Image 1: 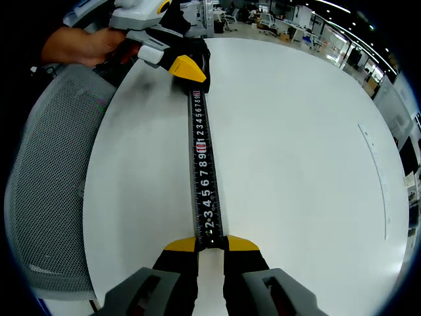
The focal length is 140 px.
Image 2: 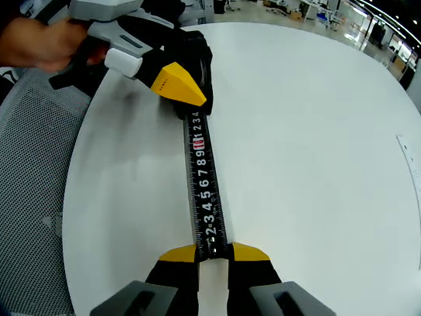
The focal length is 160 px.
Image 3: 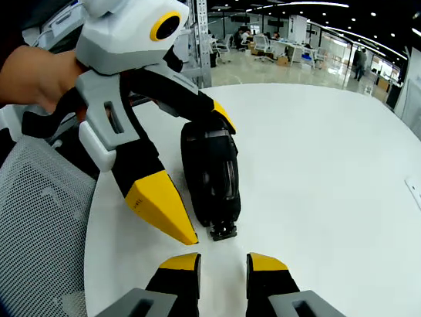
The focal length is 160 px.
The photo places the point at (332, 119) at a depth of 0.283m.
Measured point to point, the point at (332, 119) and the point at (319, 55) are 4.689m apart.
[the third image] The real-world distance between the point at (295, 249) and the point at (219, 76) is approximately 3.064m.
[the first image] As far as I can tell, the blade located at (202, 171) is 0.127m from the camera.
